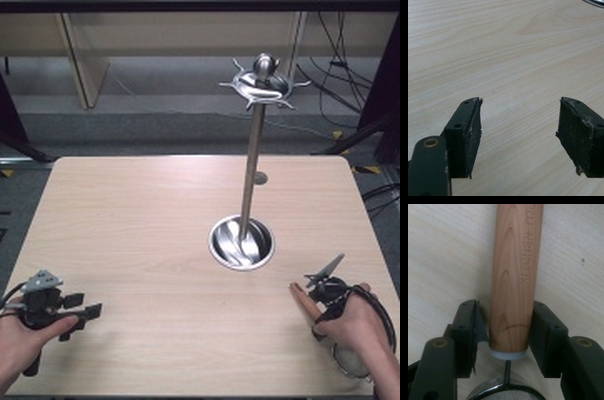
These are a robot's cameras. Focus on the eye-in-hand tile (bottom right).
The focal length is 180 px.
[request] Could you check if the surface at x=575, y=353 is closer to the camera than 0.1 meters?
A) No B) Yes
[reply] B) Yes
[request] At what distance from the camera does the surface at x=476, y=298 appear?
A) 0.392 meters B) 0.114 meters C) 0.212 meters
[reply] B) 0.114 meters
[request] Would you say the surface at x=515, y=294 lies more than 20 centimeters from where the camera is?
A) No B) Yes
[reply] A) No
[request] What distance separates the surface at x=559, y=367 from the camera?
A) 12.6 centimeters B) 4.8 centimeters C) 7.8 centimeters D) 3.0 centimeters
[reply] C) 7.8 centimeters
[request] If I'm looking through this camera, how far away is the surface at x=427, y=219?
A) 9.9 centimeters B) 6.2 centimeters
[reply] A) 9.9 centimeters
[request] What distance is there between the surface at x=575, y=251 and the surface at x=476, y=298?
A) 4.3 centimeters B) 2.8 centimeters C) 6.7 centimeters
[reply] C) 6.7 centimeters
